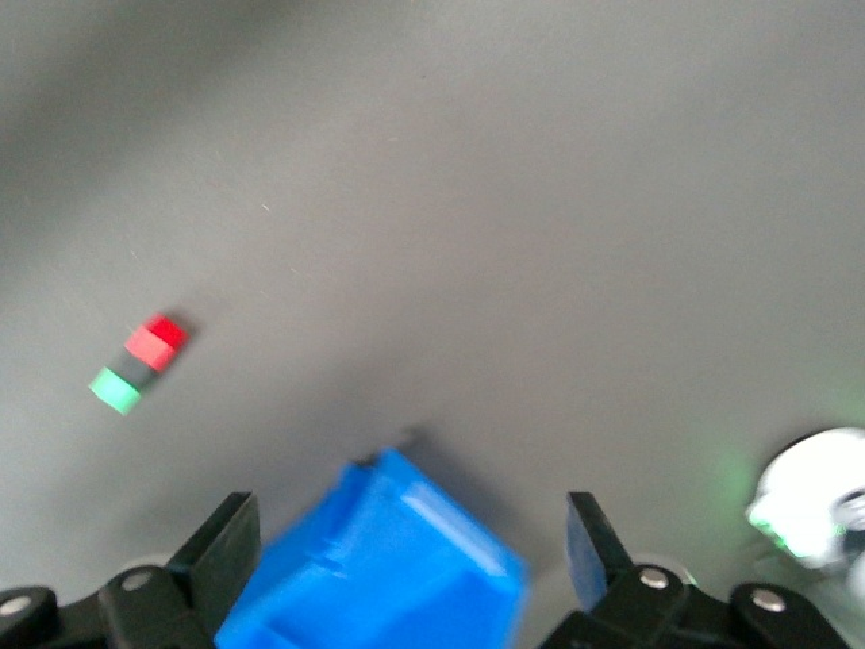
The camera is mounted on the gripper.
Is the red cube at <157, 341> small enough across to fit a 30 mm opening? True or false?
False.
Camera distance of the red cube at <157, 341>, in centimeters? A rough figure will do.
About 54 cm.
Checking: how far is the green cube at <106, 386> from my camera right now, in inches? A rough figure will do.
Roughly 22 in from the viewpoint.
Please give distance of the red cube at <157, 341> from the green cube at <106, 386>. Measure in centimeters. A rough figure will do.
Somewhere around 10 cm.
